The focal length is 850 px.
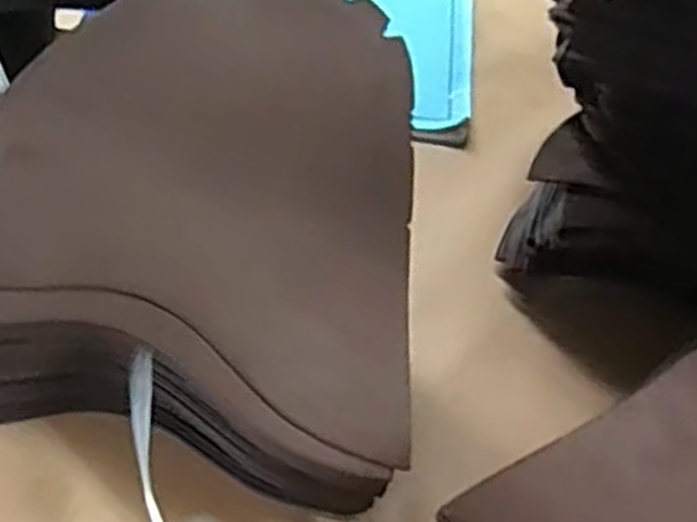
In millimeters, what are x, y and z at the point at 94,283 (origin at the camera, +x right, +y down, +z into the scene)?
(-120, 10, 389)

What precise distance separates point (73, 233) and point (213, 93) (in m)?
0.100

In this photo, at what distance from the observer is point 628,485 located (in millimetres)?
310

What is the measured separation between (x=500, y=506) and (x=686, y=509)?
0.059 metres

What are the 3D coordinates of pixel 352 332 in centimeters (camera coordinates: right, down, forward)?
(0.1, 3.1, 37.9)

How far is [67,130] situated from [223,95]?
80mm

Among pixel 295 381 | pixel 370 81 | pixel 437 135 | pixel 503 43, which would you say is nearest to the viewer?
pixel 295 381

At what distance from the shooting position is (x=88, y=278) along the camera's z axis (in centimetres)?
38.9

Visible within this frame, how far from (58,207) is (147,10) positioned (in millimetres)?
114

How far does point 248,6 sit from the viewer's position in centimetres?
44.0

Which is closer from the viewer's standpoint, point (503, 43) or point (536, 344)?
point (536, 344)

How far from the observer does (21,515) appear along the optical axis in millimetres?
413

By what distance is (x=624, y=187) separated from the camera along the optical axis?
19.83 inches

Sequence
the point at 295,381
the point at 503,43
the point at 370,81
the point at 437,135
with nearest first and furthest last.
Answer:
the point at 295,381 < the point at 370,81 < the point at 437,135 < the point at 503,43

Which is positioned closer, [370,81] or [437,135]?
[370,81]

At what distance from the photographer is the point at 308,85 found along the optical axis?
1.405 ft

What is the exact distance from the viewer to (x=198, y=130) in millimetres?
419

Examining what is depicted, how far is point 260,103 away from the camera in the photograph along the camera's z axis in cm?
42.6

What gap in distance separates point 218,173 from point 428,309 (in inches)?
6.78

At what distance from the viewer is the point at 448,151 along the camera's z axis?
610mm

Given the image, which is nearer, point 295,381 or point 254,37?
point 295,381

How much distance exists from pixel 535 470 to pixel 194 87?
0.241m

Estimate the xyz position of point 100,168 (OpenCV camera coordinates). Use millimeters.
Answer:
(-121, -46, 405)
